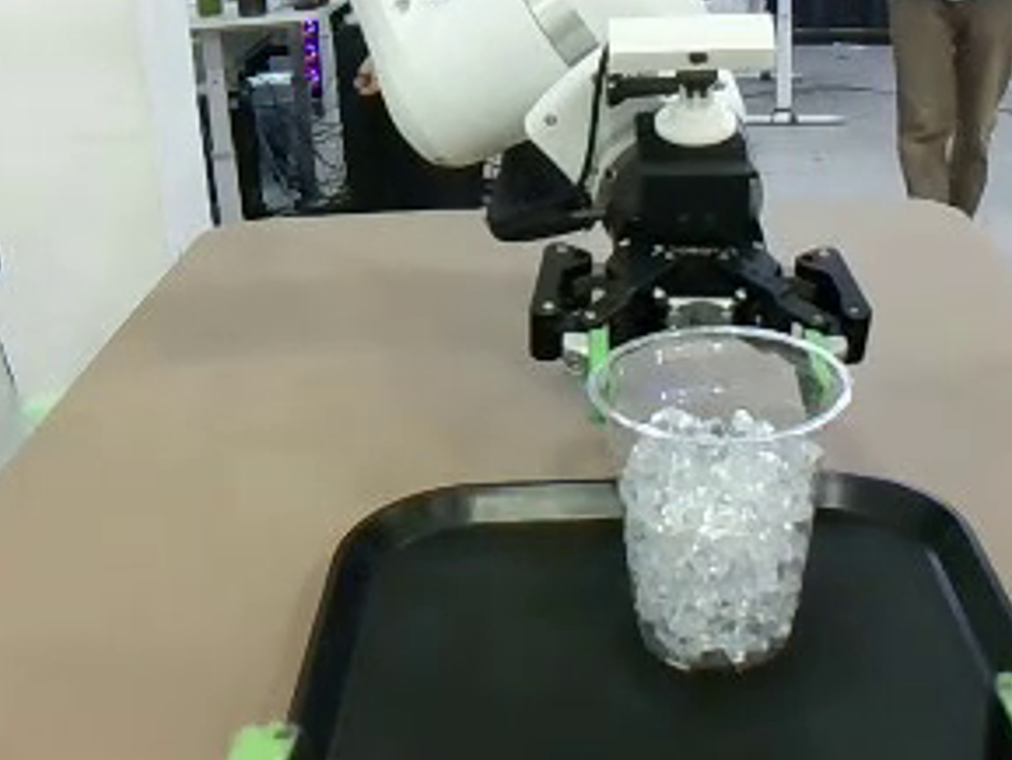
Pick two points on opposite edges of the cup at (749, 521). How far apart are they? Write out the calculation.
Actual size ≈ 11.6 cm
Opposite edges: (707, 328), (777, 650)
Size in pixels = √((777 - 707)² + (650 - 328)²) = 330 px
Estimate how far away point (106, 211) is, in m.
1.900
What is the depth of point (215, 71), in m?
2.985
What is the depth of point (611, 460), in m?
0.592
